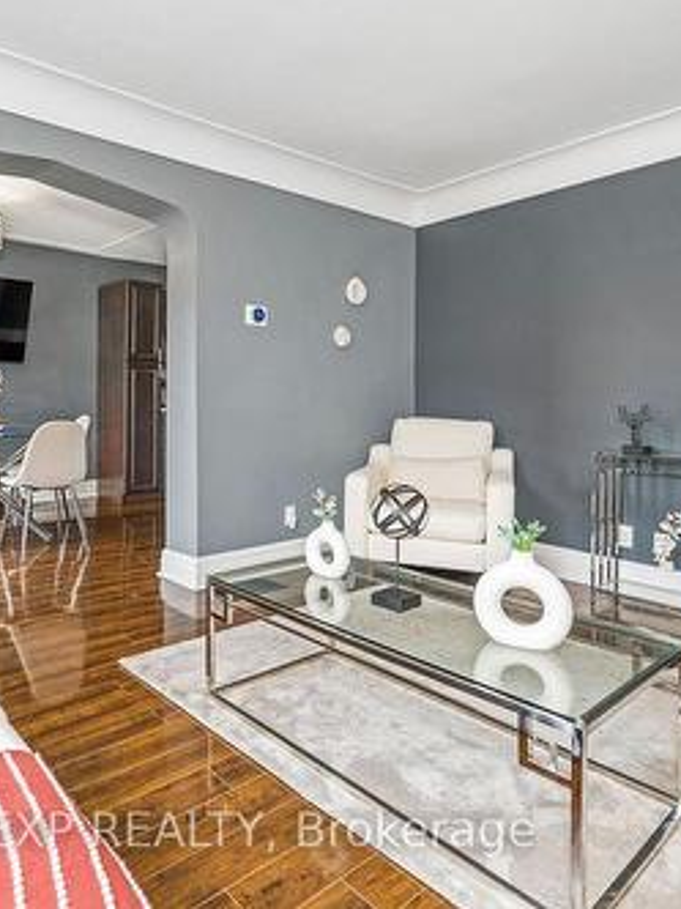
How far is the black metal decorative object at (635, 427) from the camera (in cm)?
322.1
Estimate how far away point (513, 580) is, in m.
1.604
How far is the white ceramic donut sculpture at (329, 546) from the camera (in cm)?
221.5
